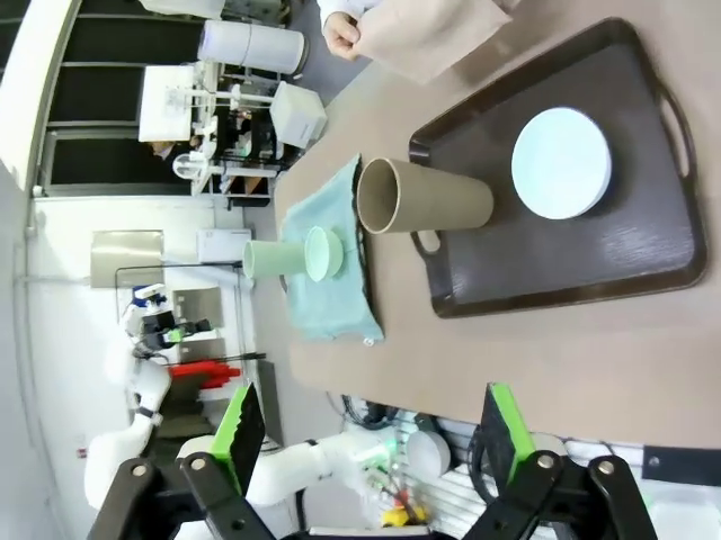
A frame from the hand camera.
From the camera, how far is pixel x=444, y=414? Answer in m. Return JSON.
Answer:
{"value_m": 0.616}
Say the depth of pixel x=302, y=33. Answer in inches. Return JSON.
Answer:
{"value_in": 114.5}
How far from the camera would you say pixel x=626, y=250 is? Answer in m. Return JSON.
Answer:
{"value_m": 0.360}
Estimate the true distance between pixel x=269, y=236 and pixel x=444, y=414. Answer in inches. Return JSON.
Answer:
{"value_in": 134.5}
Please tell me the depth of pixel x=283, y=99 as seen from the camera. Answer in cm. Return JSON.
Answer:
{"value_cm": 257.2}
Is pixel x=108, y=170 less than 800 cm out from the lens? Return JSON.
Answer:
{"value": true}
